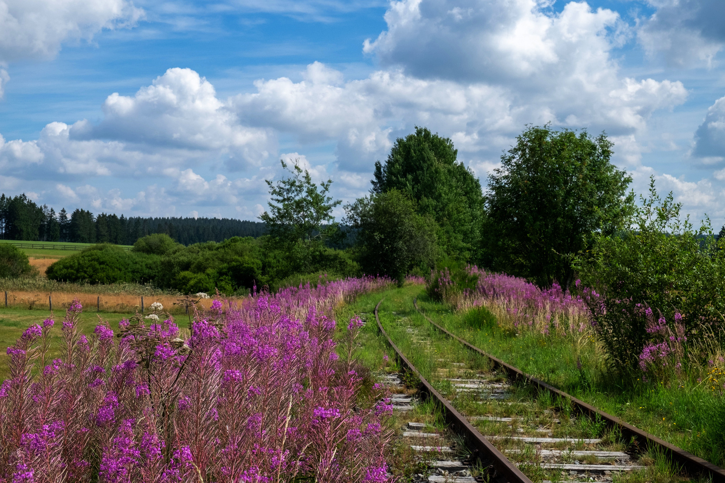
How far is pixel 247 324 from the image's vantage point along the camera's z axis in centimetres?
599

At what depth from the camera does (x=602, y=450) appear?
4.80 meters

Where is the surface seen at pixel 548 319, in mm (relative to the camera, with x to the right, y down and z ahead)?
(4166, 1764, 11711)

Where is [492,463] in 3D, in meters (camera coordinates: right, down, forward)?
(1.08, 1.84, 4.33)

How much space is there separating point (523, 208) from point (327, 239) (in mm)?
22286

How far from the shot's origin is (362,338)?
11.5m

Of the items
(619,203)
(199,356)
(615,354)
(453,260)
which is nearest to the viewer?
(199,356)

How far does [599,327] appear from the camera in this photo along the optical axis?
25.9 ft

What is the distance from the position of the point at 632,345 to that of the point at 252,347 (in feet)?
18.8

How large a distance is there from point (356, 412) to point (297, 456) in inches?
83.2

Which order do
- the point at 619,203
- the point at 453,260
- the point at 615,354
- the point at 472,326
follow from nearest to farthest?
the point at 615,354 < the point at 472,326 < the point at 619,203 < the point at 453,260

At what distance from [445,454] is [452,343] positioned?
6024 mm

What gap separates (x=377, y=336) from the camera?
38.9ft

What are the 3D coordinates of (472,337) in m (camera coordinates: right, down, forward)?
(2.40, 2.09, 11.36)

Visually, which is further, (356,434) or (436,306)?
(436,306)

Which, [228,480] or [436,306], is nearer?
[228,480]

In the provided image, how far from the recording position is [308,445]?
11.0 ft

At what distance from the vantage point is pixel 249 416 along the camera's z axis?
9.15 feet

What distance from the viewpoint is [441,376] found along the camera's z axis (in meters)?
8.01

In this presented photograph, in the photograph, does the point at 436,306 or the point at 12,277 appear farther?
the point at 12,277

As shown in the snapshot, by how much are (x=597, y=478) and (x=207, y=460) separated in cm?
329

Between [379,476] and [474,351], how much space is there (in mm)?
7055

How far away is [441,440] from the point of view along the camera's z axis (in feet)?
16.4
